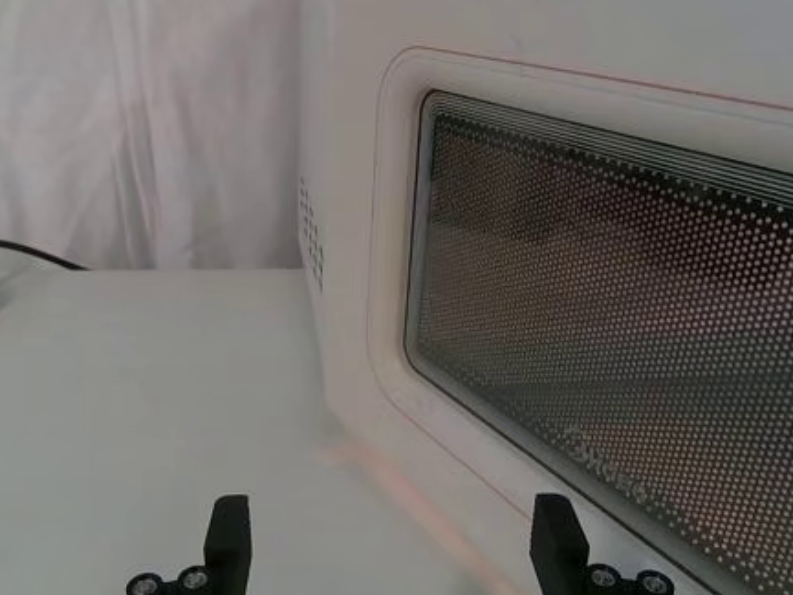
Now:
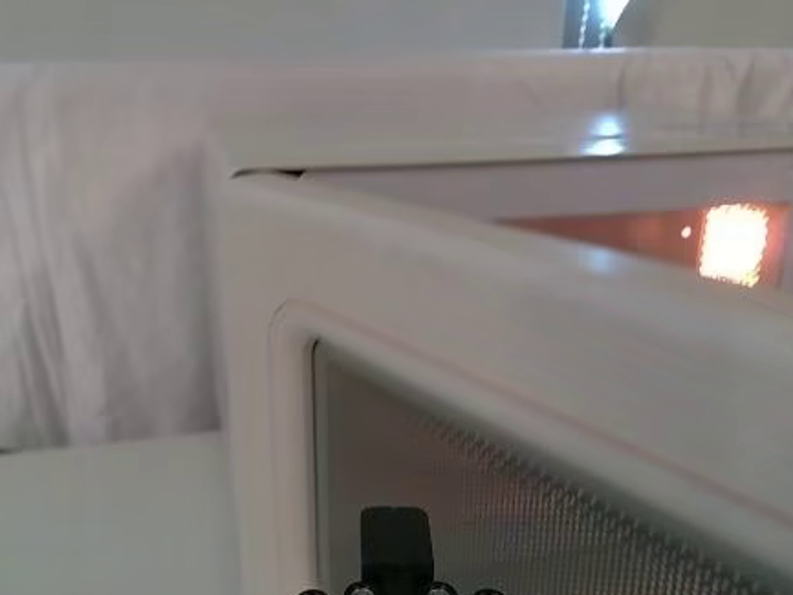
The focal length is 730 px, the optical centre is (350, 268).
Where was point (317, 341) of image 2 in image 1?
[429, 92]
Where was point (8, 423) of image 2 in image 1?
[102, 249]
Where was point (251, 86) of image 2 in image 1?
out of view
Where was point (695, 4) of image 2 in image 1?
out of view
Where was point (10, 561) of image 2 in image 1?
[106, 346]
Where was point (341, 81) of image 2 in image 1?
out of view
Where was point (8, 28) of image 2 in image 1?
out of view
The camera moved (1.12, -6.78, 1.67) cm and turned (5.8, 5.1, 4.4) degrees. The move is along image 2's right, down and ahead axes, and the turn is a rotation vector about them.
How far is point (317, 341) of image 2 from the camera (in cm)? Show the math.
Match in image 1: (429, 92)
Lens distortion: small
Corrected for the turn = (429, 92) rotated by (-5.8, -5.1, -4.4) degrees = (352, 166)
Parallax in y = 166 - 341 = -175 px
Pixels from centre = 166 - 268 = -102 px
Depth = (focal length × move down - pixels from centre × move ahead) / parallax = (730 × (-6.78) - (-102) × 1.67) / (-175) = (-4949.4 - (-170.34)) / (-175) = -4779.06 / (-175) = 27.3 cm
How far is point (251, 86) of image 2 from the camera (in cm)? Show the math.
Match in image 1: out of view, so can't triangulate
Depth by eye ≈ 61.4 cm
